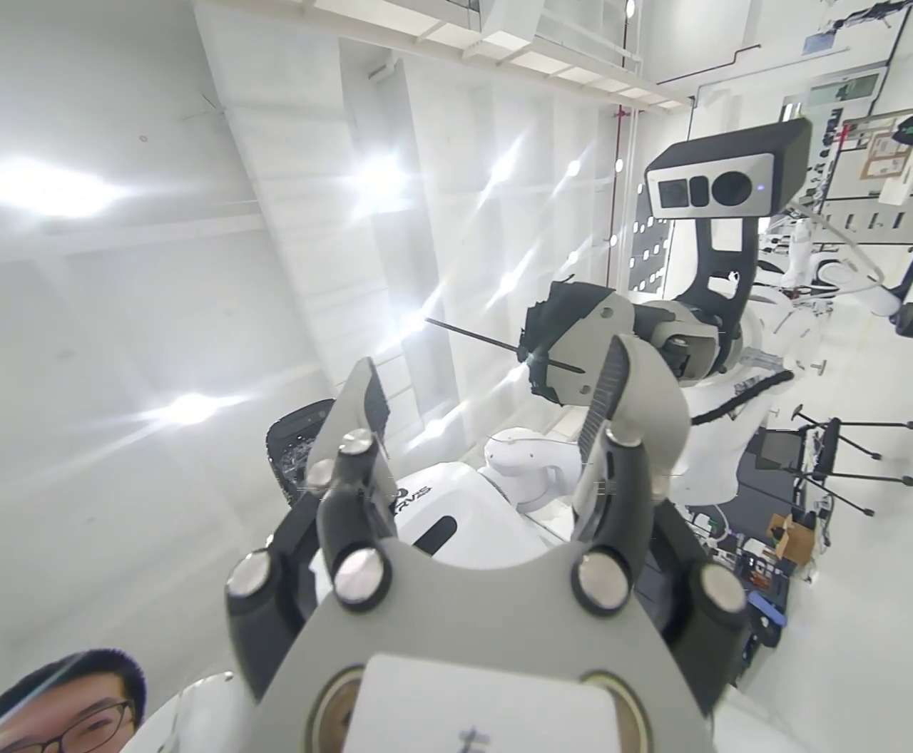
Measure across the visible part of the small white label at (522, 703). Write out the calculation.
True size: about 3.7 cm
Endpoints: (356, 703), (613, 703)
Size in the image = 613 - 356 = 257 px
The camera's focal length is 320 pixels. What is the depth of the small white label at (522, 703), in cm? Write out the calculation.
Depth = focal length * true size / size in the image = 320 * 3.7 / 257 = 4.6 cm
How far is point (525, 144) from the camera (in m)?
3.844
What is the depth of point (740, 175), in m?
0.162
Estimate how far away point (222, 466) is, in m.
2.548
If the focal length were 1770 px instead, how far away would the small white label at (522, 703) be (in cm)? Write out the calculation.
Depth = focal length * true size / size in the image = 1770 * 3.7 / 257 = 25.5 cm
